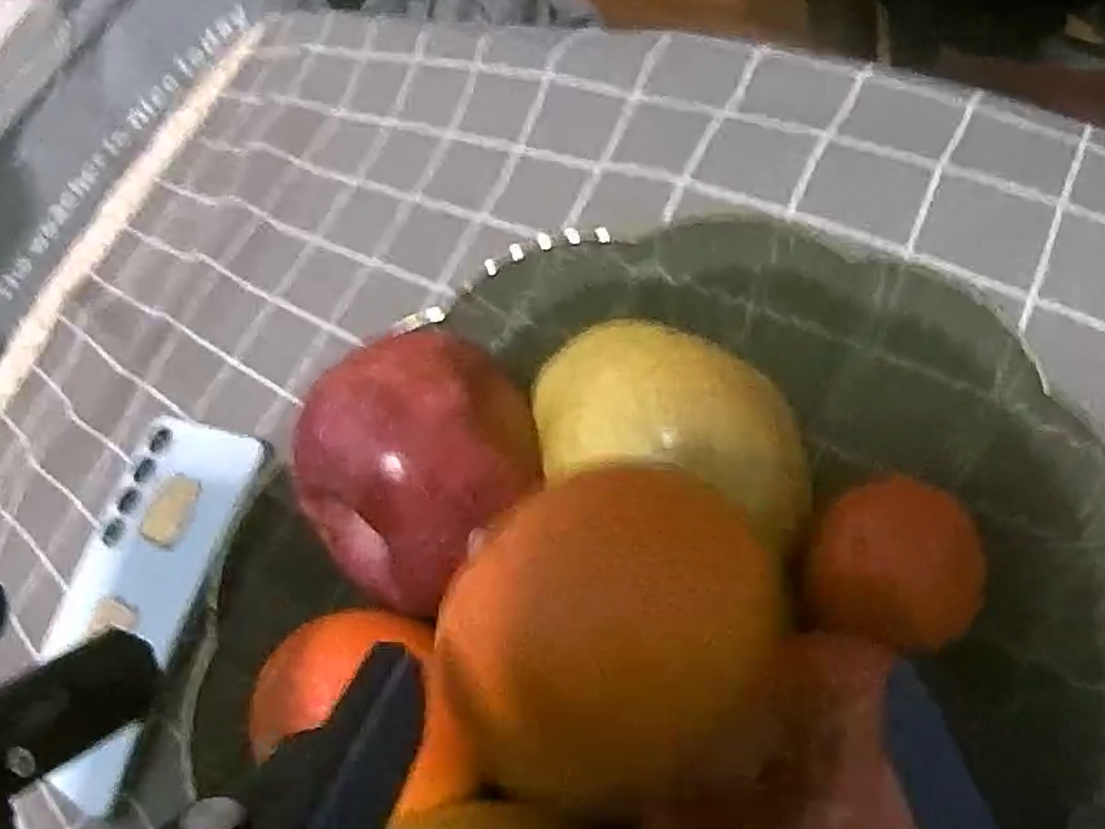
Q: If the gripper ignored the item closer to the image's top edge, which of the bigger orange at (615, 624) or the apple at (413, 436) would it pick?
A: The bigger orange
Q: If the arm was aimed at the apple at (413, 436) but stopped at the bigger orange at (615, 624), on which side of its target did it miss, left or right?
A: Right
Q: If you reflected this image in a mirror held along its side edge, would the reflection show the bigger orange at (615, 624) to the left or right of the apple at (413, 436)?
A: Left
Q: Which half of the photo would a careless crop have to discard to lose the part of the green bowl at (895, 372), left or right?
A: Right
